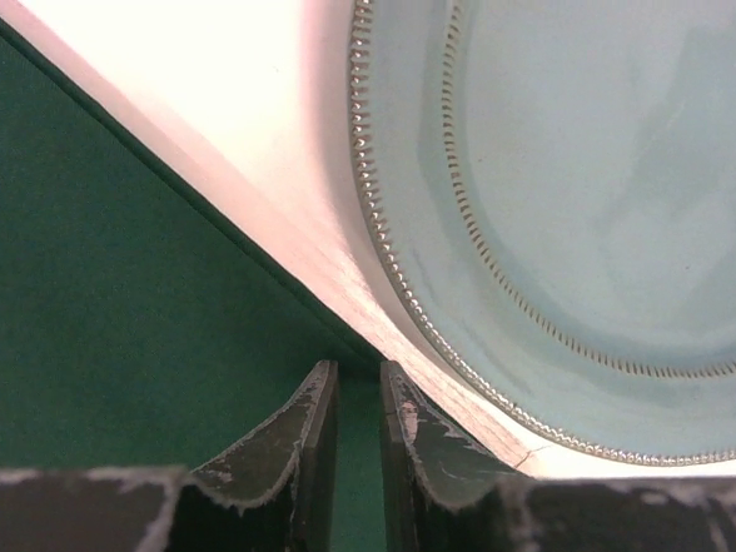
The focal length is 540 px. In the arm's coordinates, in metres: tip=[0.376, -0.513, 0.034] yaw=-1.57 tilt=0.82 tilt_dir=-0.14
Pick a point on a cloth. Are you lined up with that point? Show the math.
Cloth: pixel (14, 250)
Spot straight below the gripper: (353, 363)
Error right in the picture ~ -0.089 m
Error up in the picture ~ 0.033 m
Picture right, in the arm's axes = (cos(yaw), sin(yaw)) = (cos(-1.57), sin(-1.57)) = (0.001, -1.000)
Picture up, in the arm's axes = (-sin(yaw), cos(yaw)) = (1.000, 0.001)
Move = error right * picture right + error up * picture up = -0.089 * (0.001, -1.000) + 0.033 * (1.000, 0.001) = (0.033, 0.089) m
Goal = tip + move = (0.376, -0.513) + (0.033, 0.089) = (0.409, -0.424) m
Length of the move = sqrt(0.033**2 + 0.089**2) = 0.095 m
Lined up (within 0.02 m)? 0.095 >= 0.02, so no
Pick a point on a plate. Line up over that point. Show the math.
Plate: pixel (677, 188)
Spot straight below the gripper: (353, 363)
Error right in the picture ~ 0.103 m
Error up in the picture ~ 0.053 m
Picture right, in the arm's axes = (cos(yaw), sin(yaw)) = (cos(-1.57), sin(-1.57)) = (0.001, -1.000)
Picture up, in the arm's axes = (-sin(yaw), cos(yaw)) = (1.000, 0.001)
Move = error right * picture right + error up * picture up = 0.103 * (0.001, -1.000) + 0.053 * (1.000, 0.001) = (0.053, -0.103) m
Goal = tip + move = (0.376, -0.513) + (0.053, -0.103) = (0.429, -0.616) m
Length of the move = sqrt(0.053**2 + (-0.103)**2) = 0.116 m
Lined up to begin with (within 0.02 m)? 0.116 >= 0.02, so no
